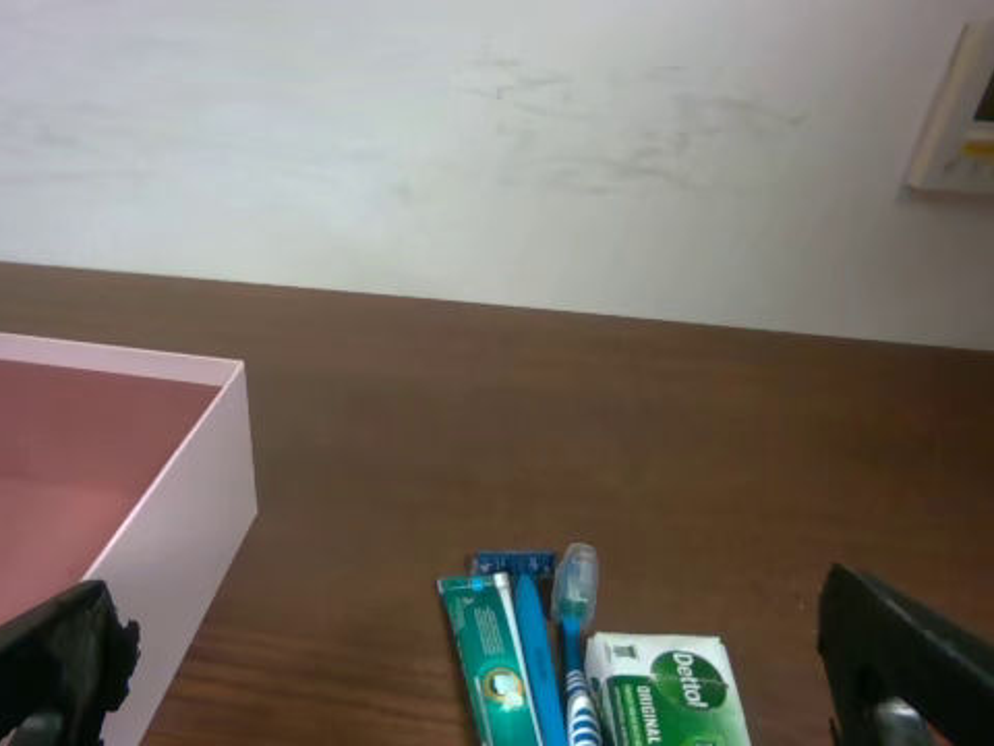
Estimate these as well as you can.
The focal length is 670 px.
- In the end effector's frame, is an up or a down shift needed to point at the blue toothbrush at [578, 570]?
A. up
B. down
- B. down
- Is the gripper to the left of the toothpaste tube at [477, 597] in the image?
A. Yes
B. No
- A. Yes
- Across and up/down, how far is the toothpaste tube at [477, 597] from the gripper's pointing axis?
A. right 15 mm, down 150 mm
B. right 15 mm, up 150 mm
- A. right 15 mm, down 150 mm
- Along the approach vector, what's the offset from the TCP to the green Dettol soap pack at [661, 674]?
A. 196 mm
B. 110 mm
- B. 110 mm
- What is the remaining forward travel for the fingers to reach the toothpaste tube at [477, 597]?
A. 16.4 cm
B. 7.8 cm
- A. 16.4 cm
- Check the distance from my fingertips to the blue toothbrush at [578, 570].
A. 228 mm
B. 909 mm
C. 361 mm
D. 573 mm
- A. 228 mm
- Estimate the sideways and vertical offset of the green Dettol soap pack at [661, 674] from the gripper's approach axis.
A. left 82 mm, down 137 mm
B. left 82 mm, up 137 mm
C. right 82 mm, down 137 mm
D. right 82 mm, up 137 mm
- C. right 82 mm, down 137 mm
